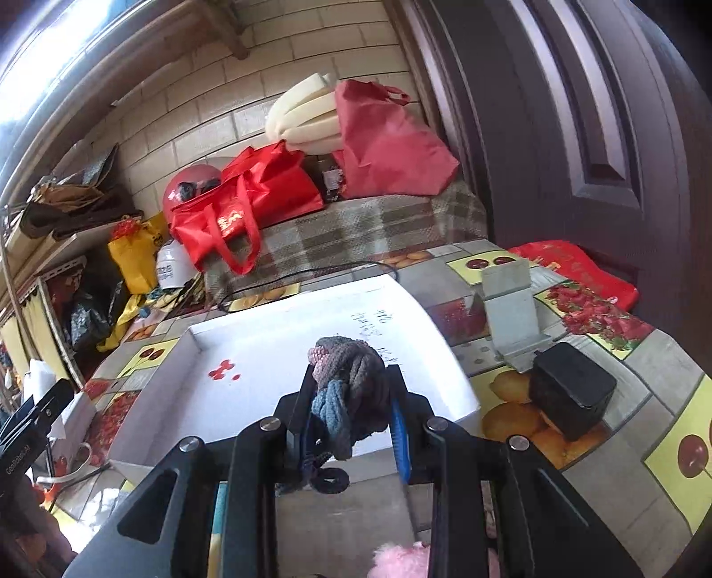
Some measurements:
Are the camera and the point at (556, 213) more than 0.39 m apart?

yes

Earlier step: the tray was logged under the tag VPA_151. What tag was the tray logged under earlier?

VPA_151

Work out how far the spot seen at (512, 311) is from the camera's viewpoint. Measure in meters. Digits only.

0.232

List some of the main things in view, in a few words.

White tray, bundled cloth, gripper, red bags, door

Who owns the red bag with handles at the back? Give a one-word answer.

Unknown

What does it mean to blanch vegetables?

Boil briefly, then cool quickly

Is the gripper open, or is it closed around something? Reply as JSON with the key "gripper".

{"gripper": "closed around something"}

